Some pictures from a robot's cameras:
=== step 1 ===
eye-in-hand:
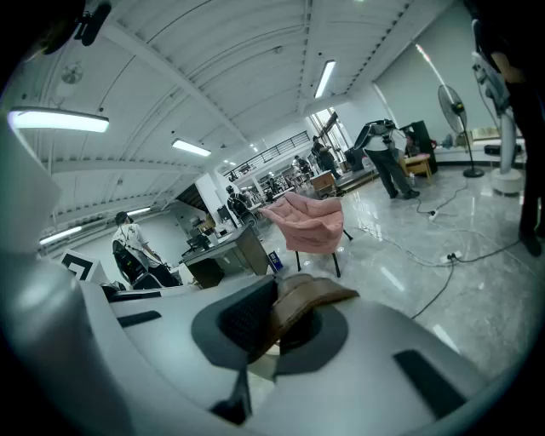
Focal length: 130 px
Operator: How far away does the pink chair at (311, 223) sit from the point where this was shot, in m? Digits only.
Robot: 1.02
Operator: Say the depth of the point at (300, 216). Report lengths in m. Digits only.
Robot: 1.54
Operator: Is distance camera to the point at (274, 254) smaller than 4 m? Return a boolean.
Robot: true
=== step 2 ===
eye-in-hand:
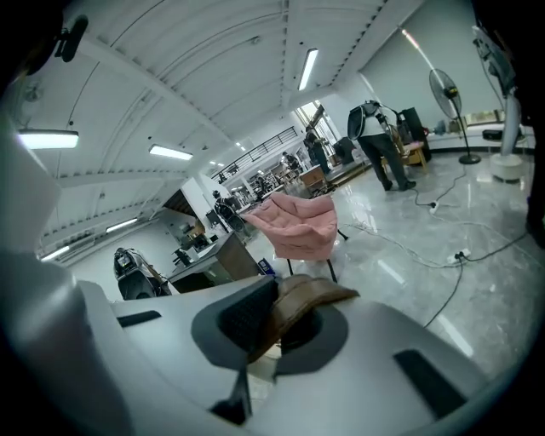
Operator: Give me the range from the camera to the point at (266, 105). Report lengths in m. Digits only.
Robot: 2.74
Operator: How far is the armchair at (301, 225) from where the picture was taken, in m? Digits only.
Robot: 0.88
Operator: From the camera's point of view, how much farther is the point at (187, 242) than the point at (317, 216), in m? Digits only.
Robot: 2.90
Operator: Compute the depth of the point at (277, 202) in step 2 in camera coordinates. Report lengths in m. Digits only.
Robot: 1.50
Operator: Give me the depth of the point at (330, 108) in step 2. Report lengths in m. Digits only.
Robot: 3.59
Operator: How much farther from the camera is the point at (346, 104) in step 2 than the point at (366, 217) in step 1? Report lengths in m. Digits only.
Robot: 1.21
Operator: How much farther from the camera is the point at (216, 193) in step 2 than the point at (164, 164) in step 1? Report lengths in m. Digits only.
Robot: 1.27
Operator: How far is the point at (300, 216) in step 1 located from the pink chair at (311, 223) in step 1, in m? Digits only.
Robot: 0.52
